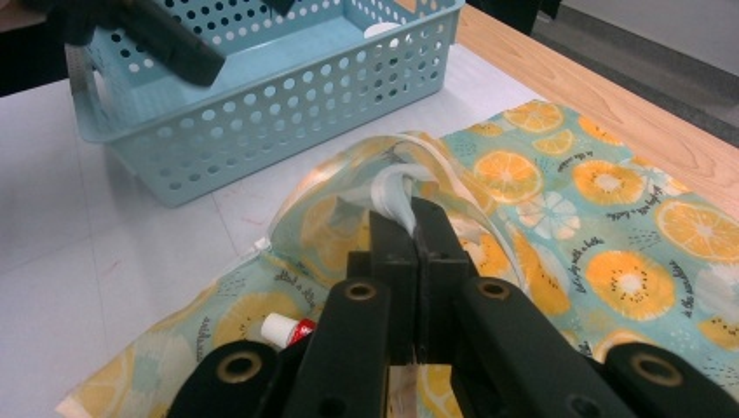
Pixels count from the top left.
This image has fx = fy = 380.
1. Find out if the white cap @ [284, 330] is farther than 39 cm from the camera
a: Yes b: No
b
2. the depth at point [330, 152]?
a: 141.6 cm b: 67.5 cm c: 297.0 cm d: 32.2 cm
d
3. Q: distance between the white cap @ [284, 330] and point [466, 117]?
a: 13.0 cm b: 24.5 cm
b
